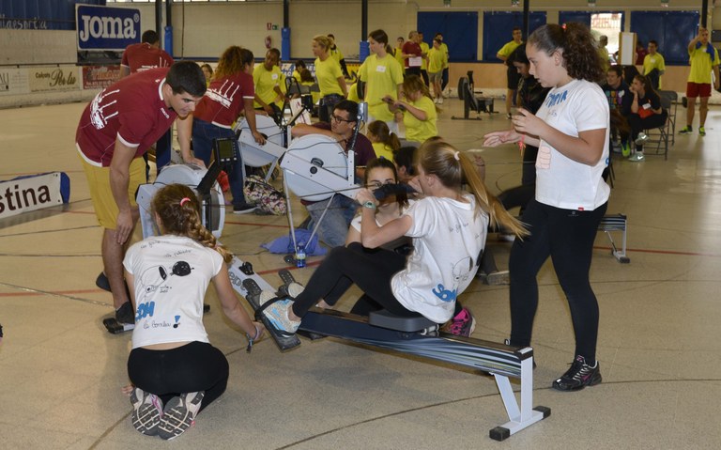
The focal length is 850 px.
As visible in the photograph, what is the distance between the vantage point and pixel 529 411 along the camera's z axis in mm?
3482

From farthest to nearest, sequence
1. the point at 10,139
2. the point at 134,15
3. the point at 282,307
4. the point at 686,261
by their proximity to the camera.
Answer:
1. the point at 134,15
2. the point at 10,139
3. the point at 686,261
4. the point at 282,307

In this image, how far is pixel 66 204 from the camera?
8.23m

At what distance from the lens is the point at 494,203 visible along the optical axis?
144 inches

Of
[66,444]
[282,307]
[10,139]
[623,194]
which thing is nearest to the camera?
[66,444]

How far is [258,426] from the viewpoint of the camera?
11.5 ft

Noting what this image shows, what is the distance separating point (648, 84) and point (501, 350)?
1009 cm

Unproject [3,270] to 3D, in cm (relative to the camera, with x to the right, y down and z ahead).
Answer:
(-246, 31, 585)

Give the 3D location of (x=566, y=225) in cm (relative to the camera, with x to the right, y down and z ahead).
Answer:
(89, 0, 365)

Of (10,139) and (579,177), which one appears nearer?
(579,177)

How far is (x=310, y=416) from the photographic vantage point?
360 cm

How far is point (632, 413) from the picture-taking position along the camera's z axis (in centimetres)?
361

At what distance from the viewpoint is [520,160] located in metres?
11.6

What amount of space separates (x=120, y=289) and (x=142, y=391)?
4.43 feet

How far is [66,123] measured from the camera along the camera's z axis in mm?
15734

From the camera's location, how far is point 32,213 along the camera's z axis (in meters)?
7.77

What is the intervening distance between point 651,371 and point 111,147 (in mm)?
3000

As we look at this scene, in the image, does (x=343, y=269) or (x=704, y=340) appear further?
(x=704, y=340)

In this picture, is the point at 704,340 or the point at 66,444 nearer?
the point at 66,444

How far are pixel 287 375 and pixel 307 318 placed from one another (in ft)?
0.93

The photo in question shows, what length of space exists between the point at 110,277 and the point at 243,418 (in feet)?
5.16

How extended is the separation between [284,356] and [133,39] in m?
20.0

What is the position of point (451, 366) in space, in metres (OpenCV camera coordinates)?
(0.44, 0.70, 4.18)
